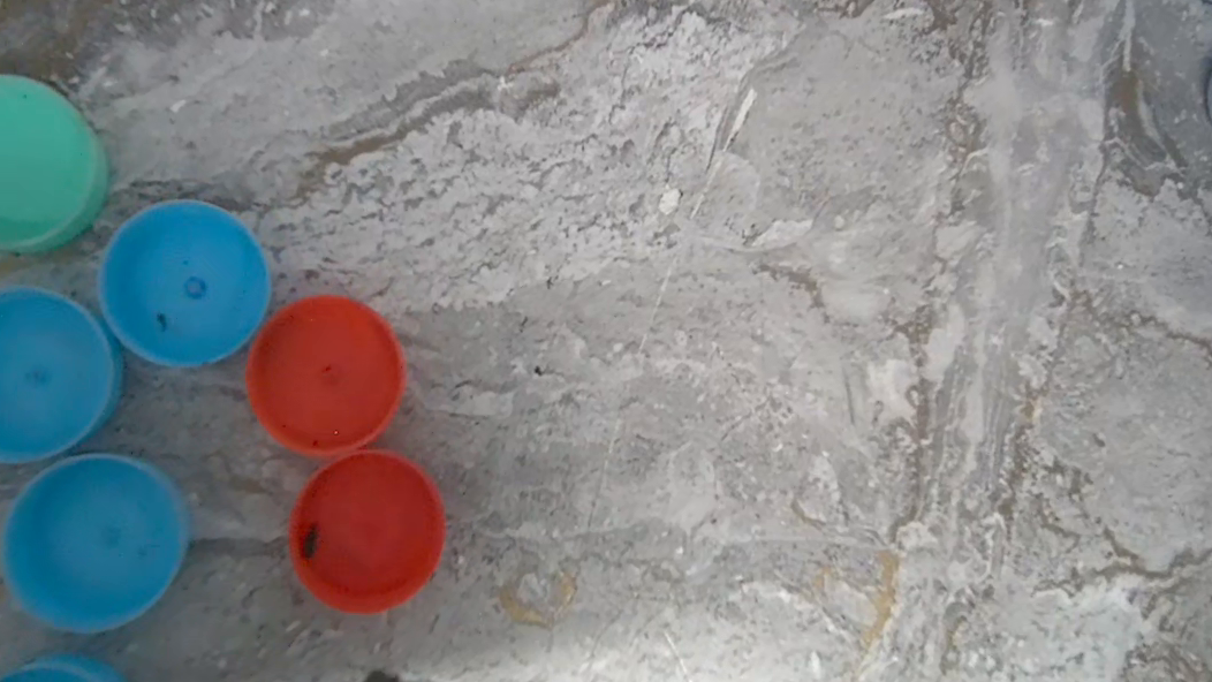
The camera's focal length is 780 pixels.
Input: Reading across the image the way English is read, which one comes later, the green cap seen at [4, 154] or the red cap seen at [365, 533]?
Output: the red cap
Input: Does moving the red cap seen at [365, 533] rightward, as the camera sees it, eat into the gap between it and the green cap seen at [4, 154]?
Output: no
